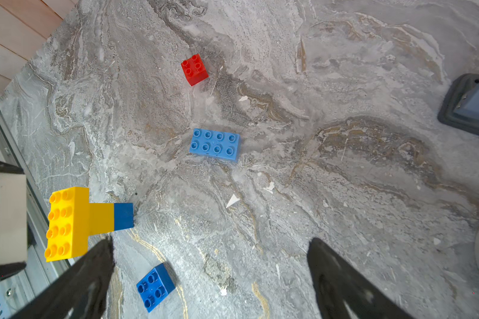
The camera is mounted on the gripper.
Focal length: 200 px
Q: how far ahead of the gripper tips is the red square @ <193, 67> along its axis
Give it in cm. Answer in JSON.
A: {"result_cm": 26.1}
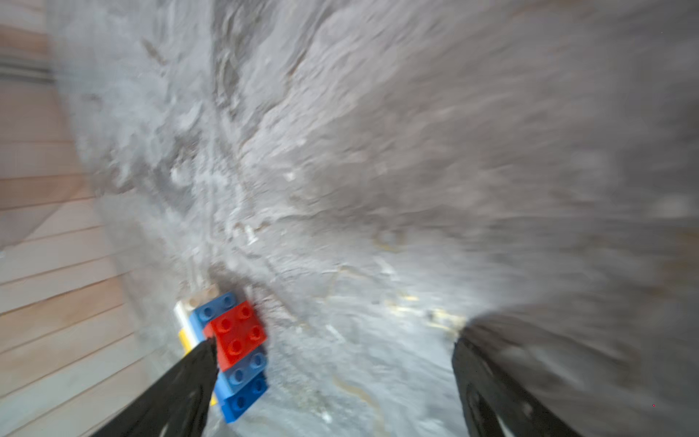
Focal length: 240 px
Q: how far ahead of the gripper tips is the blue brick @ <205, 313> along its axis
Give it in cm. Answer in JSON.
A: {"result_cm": 7.1}
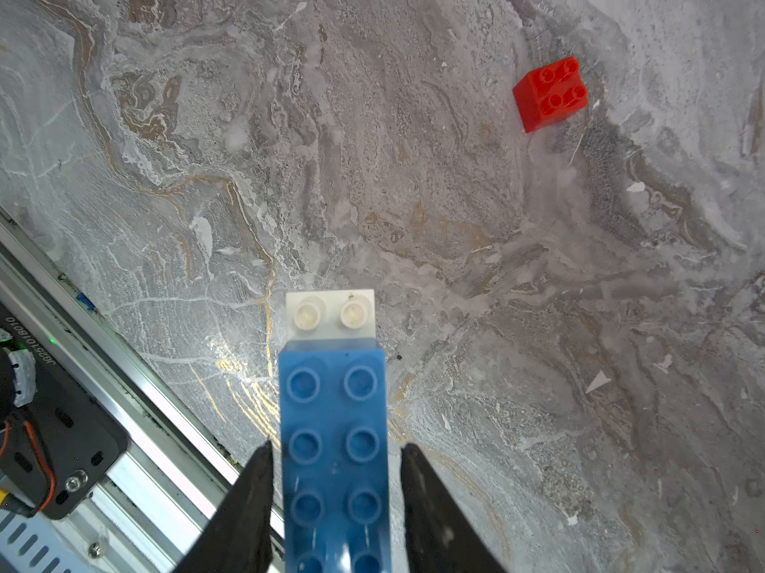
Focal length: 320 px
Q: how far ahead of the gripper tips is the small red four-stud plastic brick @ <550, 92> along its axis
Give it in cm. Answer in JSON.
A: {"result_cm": 18.1}
